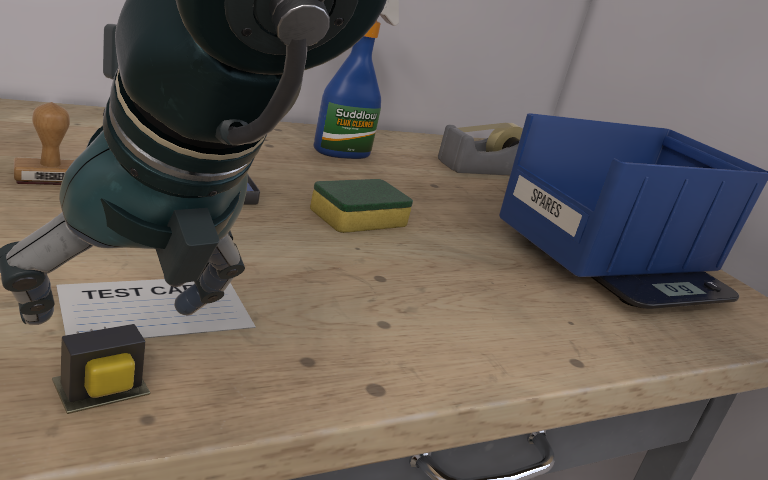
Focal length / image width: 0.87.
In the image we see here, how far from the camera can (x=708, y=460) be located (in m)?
0.973

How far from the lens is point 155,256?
1.844ft

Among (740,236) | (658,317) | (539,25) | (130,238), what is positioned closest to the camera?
(130,238)

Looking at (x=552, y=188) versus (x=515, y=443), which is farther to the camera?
(x=552, y=188)

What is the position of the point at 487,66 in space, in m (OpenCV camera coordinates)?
(0.175, -0.294, 1.132)

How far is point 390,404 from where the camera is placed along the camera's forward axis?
45.2 cm

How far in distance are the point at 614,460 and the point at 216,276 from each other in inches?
38.09

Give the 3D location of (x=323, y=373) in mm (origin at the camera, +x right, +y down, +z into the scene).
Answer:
(-42, 93, 467)

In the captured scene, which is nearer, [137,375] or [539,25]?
[137,375]

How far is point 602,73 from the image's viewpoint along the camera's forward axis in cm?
114.1

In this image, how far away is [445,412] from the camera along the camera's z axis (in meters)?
0.460

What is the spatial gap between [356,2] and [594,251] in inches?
20.34

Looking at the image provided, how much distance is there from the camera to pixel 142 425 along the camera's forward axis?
38.5 centimetres

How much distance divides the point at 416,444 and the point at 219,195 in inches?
10.23

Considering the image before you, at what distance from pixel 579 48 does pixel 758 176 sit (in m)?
0.544

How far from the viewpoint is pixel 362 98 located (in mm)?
878

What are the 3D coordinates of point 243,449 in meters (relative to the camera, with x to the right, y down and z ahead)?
(-0.082, 0.122, 0.391)

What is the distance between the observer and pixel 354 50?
34.01 inches

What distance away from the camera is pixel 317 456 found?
1.383 feet

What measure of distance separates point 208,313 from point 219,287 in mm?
139

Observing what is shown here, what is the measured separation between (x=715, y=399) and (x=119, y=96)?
736 millimetres

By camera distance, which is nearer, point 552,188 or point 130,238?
point 130,238

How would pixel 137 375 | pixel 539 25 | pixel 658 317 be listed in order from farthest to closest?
pixel 539 25 → pixel 658 317 → pixel 137 375
